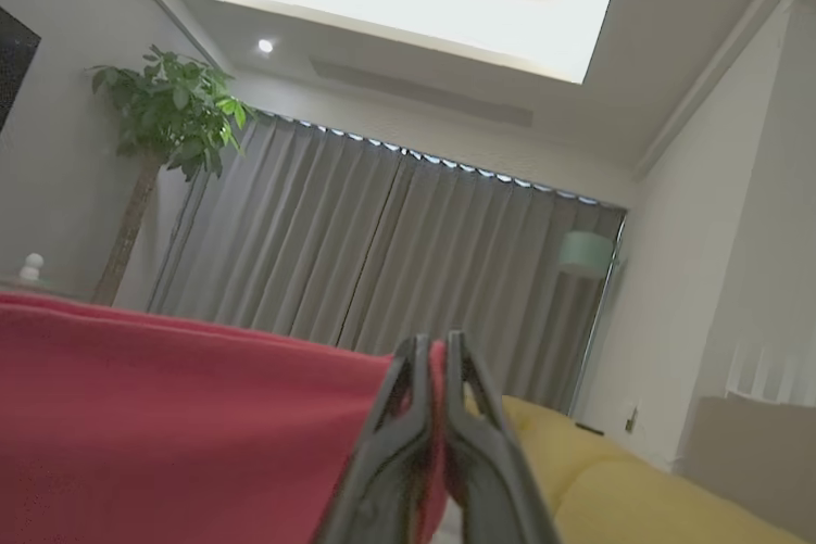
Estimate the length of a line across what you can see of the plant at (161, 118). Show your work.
Real size ≈ 58.1 cm
Endpoints: (147, 155), (185, 58)
Size in pixels = sqrt((185 - 147)^2 + (155 - 58)^2) = 104 px
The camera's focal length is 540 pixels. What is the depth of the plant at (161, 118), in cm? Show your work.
Depth = focal length * real size / size in pixels = 540 * 58.1 / 104 = 301.7 cm
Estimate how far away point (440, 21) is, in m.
2.812
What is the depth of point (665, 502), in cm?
83.6
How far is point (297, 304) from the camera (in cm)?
357.3
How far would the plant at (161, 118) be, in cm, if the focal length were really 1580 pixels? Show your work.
Depth = focal length * real size / size in pixels = 1580 * 58.1 / 104 = 882.7 cm
